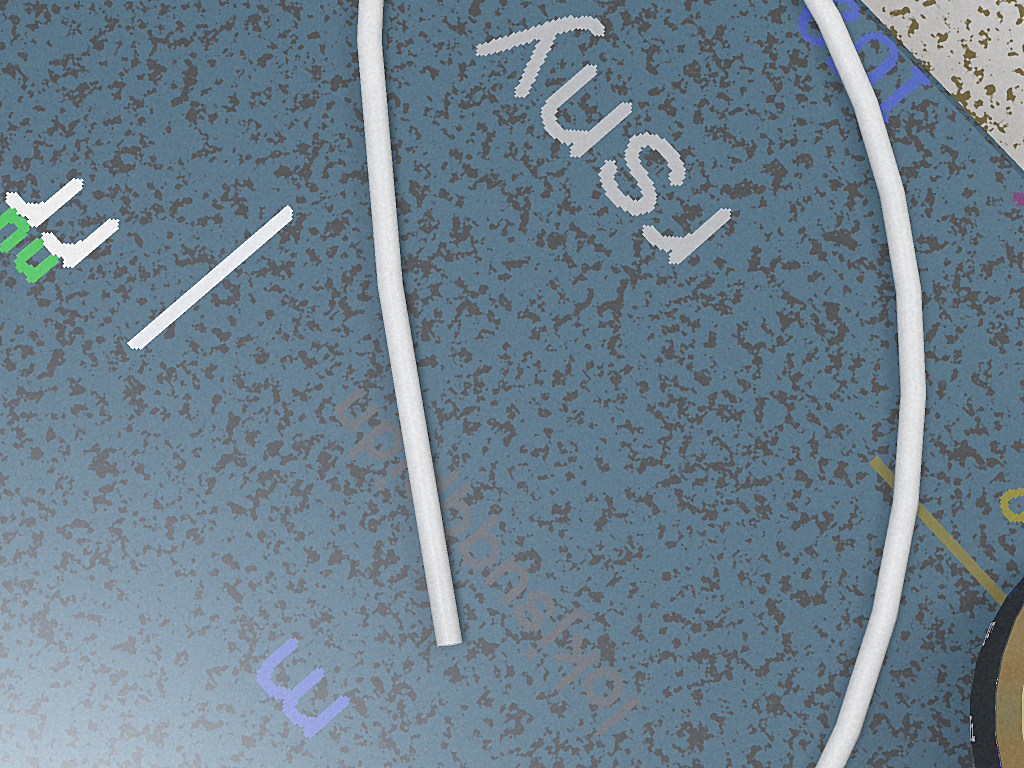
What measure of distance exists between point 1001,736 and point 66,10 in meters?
0.243

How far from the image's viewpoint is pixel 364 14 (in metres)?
0.509

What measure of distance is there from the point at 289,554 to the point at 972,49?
3.412 ft

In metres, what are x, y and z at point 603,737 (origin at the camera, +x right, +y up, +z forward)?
(0.018, -0.071, 0.489)

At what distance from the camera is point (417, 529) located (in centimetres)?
49.6

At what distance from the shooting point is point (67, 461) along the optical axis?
19.61 inches

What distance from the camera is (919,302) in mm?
500

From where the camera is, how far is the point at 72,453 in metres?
0.498

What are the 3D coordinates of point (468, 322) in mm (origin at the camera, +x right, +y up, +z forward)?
(-9, 13, 503)

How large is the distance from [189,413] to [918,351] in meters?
0.150

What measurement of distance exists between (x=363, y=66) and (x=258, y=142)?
1.07 inches

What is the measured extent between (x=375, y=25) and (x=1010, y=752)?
0.642ft

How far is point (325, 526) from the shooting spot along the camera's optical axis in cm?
49.6

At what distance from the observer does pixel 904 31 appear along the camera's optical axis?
1458mm

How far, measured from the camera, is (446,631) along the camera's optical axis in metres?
0.488

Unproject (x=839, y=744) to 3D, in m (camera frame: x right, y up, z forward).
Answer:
(0.065, -0.072, 0.484)

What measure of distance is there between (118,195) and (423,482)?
8.9cm

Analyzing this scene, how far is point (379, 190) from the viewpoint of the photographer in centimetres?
50.2
